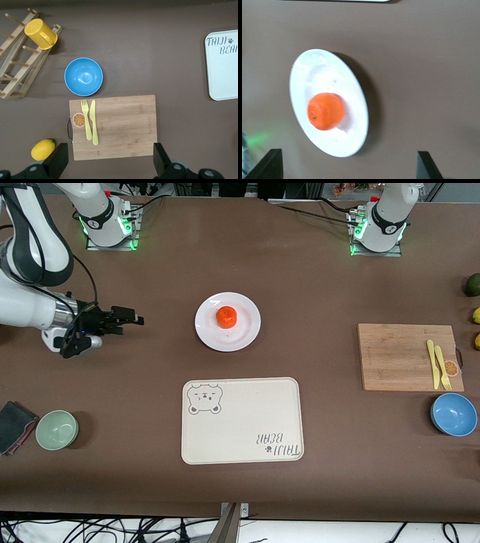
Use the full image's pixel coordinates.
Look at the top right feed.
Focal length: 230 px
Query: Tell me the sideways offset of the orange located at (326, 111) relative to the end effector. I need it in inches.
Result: 2.5 in left
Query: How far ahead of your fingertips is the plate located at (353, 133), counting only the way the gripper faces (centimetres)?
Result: 27.4 cm
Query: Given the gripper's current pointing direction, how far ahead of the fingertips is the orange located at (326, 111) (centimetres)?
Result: 26.4 cm
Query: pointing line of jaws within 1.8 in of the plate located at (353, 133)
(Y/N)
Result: N
